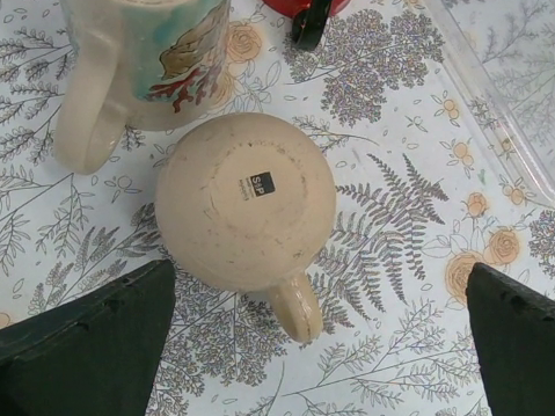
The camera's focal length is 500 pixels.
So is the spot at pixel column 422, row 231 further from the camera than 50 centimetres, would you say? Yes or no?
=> no
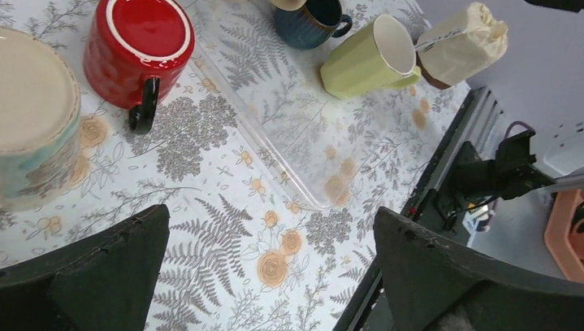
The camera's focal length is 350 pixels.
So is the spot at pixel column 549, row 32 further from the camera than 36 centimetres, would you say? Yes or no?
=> yes
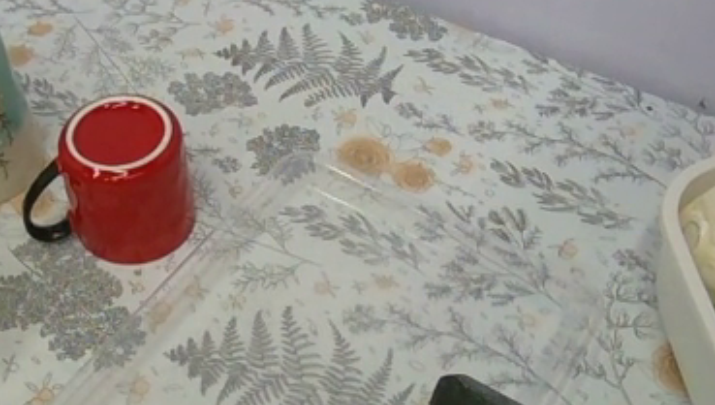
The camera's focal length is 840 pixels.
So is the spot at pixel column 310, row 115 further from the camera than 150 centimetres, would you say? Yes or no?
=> no
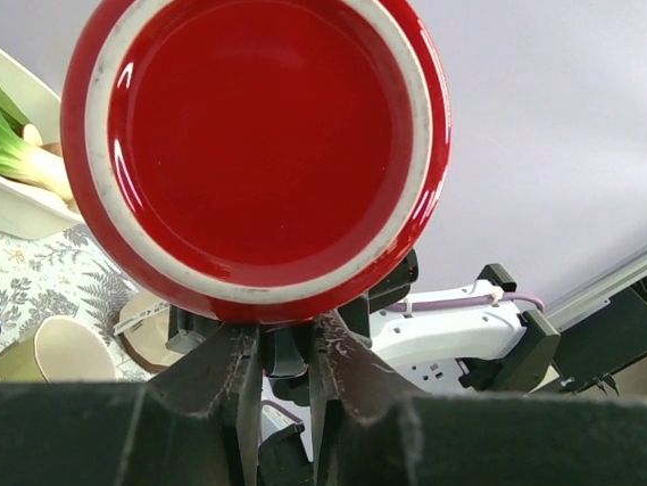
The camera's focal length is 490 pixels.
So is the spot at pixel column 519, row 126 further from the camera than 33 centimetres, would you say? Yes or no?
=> yes
